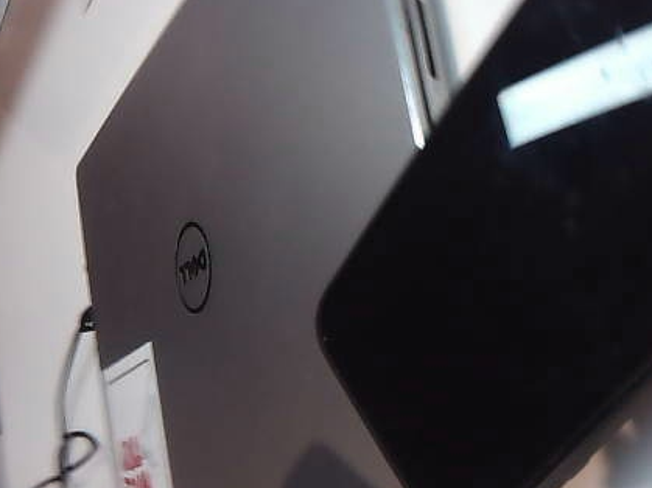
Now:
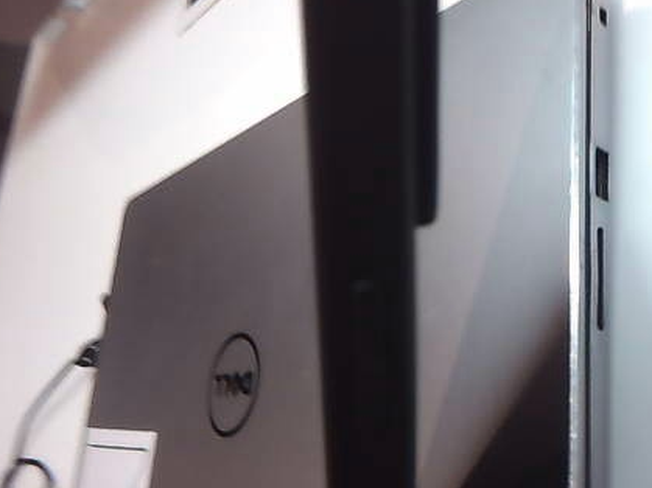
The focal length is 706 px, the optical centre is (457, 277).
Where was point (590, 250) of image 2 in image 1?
[407, 13]
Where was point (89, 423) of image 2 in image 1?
[102, 367]
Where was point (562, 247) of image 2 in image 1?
[383, 17]
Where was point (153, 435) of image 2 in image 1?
[149, 345]
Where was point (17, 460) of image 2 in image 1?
[64, 436]
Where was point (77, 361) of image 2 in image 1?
[80, 328]
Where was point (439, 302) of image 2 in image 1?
[315, 111]
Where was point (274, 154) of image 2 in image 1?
[172, 62]
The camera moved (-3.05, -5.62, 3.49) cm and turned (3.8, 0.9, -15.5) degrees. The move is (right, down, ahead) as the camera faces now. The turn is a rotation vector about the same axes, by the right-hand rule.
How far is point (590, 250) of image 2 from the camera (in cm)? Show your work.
Match in image 1: (407, 13)
Lens distortion: small
With the camera's turn undone = (407, 13) rotated by (-3.8, -0.9, 15.5) degrees = (462, 59)
Shift in y = 59 - 250 = -191 px
Pixels from centre = 59 - 277 = -218 px
Depth = (focal length · move down - pixels from centre · move ahead) / shift = (706 · (-5.62) - (-218) · 3.49) / (-191) = (-3967.72 - (-760.82)) / (-191) = -3206.9 / (-191) = 16.8 cm
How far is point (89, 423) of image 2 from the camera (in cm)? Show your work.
Match in image 1: (102, 367)
Lens distortion: small
With the camera's turn undone = (102, 367) rotated by (-3.8, -0.9, 15.5) degrees = (68, 314)
Shift in y = 314 - 423 = -109 px
Pixels from centre = 314 - 277 = 37 px
Depth = (focal length · move down - pixels from centre · move ahead) / shift = (706 · (-5.62) - 37 · 3.49) / (-109) = (-3967.72 - 129.13) / (-109) = -4096.85 / (-109) = 37.6 cm
